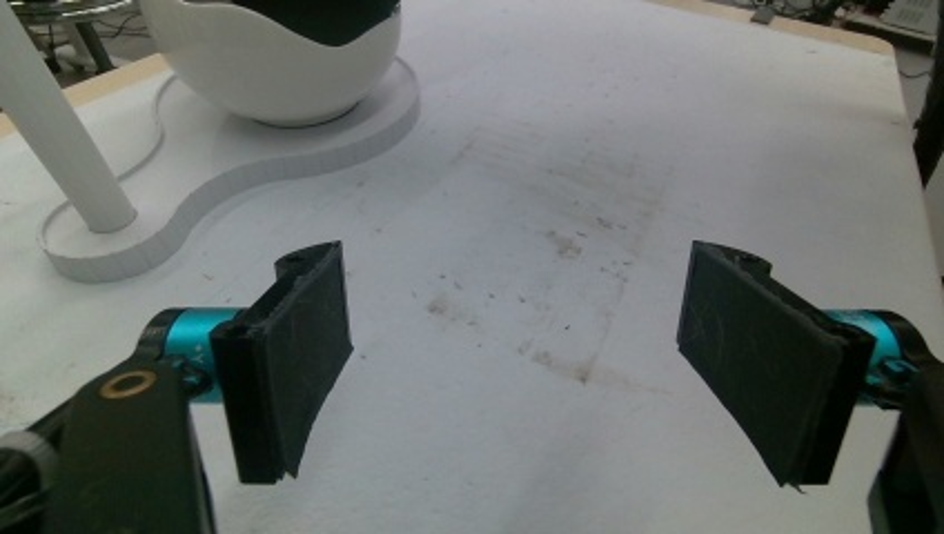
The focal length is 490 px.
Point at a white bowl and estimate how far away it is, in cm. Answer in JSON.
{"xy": [286, 81], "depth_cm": 24.8}
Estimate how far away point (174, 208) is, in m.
0.236
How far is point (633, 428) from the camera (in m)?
0.182
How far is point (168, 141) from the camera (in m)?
0.277
